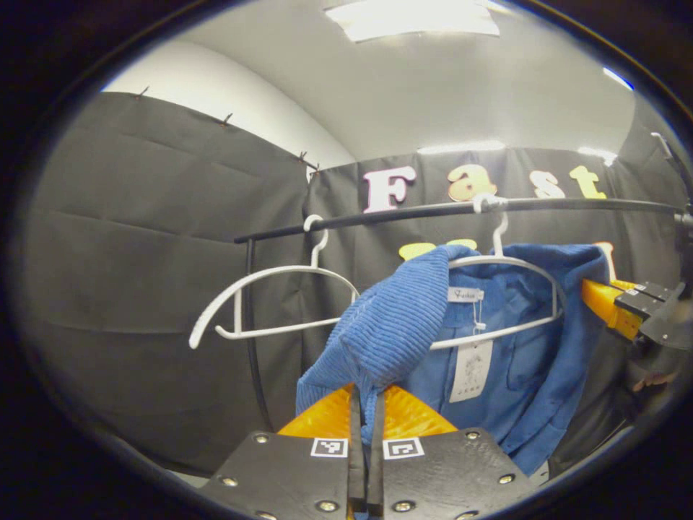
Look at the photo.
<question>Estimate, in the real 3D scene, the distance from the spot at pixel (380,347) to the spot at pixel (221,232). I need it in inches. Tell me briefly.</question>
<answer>Between the spot at pixel (380,347) and the spot at pixel (221,232), the distance is 35.5 inches.</answer>
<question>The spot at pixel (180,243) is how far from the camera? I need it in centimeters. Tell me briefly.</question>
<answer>Along the camera's viewing axis, the spot at pixel (180,243) is 68.2 centimeters out.</answer>
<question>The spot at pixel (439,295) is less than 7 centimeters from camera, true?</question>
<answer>No</answer>
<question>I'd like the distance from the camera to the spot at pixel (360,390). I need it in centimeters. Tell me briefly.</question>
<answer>From where the picture was taken, the spot at pixel (360,390) is about 11.4 centimeters away.</answer>
